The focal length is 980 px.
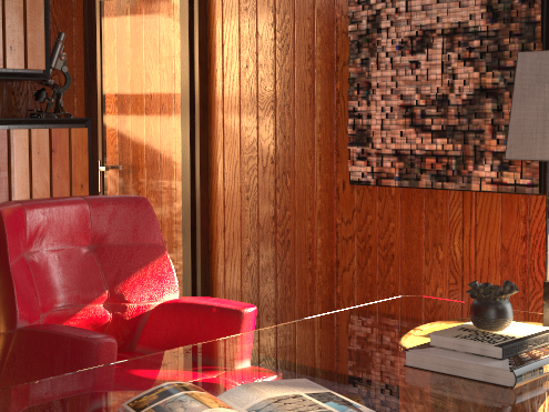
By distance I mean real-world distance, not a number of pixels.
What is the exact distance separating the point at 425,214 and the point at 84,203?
1557 millimetres

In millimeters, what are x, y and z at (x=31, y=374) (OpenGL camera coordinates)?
(-648, -449, -2628)

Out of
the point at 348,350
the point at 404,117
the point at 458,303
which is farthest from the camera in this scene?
the point at 404,117

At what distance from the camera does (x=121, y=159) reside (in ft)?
17.1

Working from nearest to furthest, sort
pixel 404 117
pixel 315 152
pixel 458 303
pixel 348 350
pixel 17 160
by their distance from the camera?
pixel 348 350 < pixel 458 303 < pixel 17 160 < pixel 404 117 < pixel 315 152

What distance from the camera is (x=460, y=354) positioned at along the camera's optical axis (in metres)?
2.21

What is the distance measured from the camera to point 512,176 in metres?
3.70

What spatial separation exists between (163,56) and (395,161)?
1.51 metres

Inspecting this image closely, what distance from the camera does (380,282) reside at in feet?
13.9

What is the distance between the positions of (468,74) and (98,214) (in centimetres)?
157

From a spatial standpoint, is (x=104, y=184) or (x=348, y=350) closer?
(x=348, y=350)

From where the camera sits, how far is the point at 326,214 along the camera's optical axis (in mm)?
4432

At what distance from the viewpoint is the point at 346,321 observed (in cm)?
276

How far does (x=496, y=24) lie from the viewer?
12.2 ft

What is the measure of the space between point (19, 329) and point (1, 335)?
0.14 metres

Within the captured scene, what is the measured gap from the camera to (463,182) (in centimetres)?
386

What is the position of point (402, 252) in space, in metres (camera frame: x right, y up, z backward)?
(0.54, -0.20, -4.16)

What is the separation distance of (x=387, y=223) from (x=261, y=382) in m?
2.24

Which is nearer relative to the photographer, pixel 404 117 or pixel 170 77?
pixel 404 117

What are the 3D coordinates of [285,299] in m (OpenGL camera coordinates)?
(0.05, -0.44, -4.64)

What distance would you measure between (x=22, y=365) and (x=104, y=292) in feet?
1.59

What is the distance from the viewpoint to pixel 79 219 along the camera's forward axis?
3093mm

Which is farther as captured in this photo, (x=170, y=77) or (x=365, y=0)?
(x=170, y=77)
